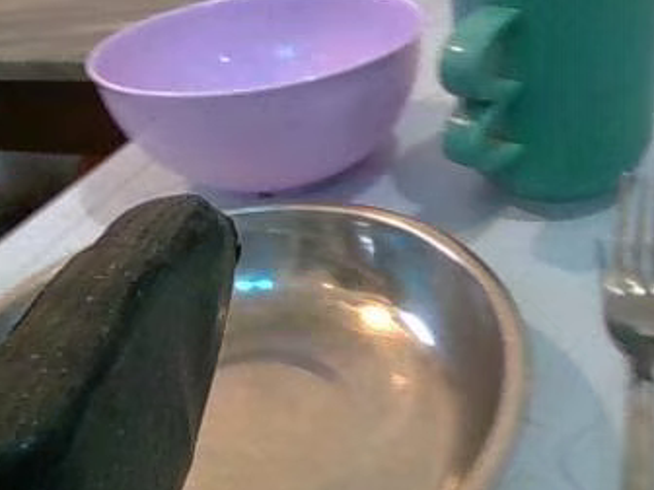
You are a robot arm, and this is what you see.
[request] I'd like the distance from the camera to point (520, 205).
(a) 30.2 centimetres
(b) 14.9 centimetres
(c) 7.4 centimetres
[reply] (a)
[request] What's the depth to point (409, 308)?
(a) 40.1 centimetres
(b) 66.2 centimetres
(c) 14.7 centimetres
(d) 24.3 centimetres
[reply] (d)
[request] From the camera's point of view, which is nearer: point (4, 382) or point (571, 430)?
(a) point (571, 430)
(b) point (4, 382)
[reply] (b)
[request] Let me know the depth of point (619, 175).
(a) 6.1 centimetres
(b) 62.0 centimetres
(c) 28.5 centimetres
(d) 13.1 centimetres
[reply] (c)
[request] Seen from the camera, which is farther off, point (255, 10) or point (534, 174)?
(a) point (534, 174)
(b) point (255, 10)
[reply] (b)
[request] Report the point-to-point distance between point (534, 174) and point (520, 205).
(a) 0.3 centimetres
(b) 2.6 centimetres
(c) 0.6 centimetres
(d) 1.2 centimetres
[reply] (b)
